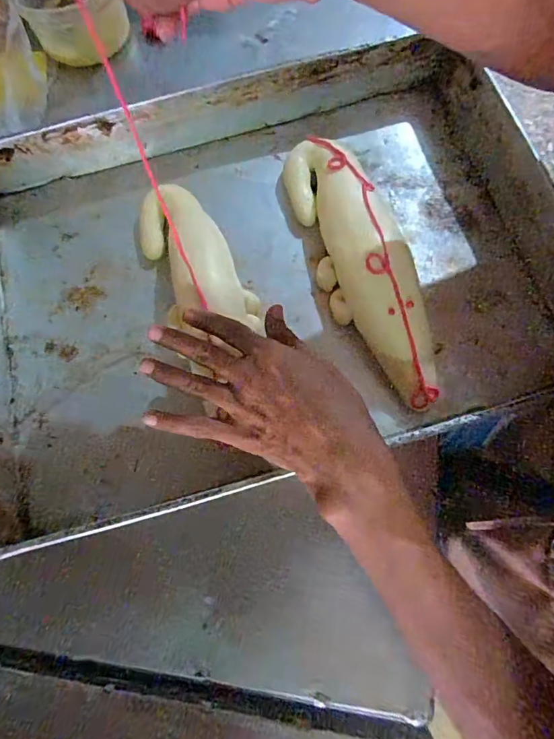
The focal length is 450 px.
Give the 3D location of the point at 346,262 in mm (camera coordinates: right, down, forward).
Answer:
(61, -97, 394)

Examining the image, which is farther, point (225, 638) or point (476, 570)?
point (476, 570)

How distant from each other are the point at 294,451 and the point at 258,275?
0.662 feet

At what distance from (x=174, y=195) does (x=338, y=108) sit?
202 millimetres

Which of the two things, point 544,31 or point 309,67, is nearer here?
point 544,31

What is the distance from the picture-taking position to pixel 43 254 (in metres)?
0.435

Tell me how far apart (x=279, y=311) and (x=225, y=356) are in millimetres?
53

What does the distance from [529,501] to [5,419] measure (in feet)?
1.451

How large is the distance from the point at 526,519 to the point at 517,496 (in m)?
0.018

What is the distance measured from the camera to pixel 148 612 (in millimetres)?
361

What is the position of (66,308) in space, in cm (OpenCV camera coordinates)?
(-20.2, -6.0, 41.9)

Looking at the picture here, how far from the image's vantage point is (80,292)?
42.2cm

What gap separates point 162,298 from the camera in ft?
1.347

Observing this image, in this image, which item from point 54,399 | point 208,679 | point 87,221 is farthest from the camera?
point 87,221

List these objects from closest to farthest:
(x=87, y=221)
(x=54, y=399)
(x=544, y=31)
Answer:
(x=544, y=31)
(x=54, y=399)
(x=87, y=221)

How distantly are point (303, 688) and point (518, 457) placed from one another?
24.3 centimetres

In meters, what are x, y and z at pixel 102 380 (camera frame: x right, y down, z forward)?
(-0.158, 0.008, 0.400)

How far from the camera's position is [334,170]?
40.8 centimetres

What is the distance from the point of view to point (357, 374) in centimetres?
39.9

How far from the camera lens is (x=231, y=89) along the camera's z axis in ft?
1.358

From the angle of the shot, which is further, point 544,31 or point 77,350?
point 77,350

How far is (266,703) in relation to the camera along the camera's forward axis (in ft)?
1.147

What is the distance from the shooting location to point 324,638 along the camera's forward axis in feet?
1.136
